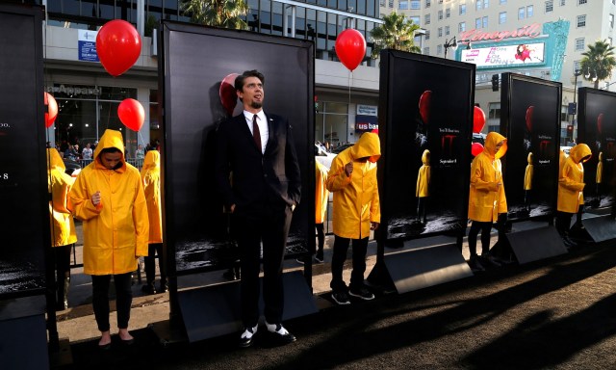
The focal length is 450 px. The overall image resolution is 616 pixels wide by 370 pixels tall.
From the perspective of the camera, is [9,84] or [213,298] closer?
[9,84]

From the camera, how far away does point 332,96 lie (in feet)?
96.9

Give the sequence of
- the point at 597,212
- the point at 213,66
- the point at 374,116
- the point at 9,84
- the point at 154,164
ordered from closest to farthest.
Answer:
1. the point at 9,84
2. the point at 213,66
3. the point at 154,164
4. the point at 597,212
5. the point at 374,116

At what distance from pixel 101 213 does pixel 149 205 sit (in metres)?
1.61

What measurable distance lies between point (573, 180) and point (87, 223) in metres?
7.64

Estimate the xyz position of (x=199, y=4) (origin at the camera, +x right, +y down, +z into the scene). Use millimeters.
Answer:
(-5118, -8530, 21453)

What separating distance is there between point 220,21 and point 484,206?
18.0 metres

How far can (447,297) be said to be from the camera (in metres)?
5.12

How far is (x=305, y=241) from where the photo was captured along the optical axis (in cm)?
459

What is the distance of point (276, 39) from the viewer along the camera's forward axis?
4.25 m

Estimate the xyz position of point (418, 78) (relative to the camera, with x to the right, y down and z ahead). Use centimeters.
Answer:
(129, -124, 530)

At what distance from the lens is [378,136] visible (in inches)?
202

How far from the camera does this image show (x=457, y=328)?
423cm

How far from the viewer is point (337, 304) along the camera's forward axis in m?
4.82

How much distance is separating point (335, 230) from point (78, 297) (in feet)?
9.89

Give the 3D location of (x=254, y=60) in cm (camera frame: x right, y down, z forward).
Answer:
(-49, -113, 413)

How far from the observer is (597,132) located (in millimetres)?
8367

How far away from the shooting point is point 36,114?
3328mm

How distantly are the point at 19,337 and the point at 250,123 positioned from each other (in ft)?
7.63

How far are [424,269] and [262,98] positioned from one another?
124 inches

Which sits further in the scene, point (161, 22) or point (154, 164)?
point (154, 164)

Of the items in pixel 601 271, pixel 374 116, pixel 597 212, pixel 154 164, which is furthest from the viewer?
pixel 374 116

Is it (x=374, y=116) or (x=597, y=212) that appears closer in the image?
(x=597, y=212)
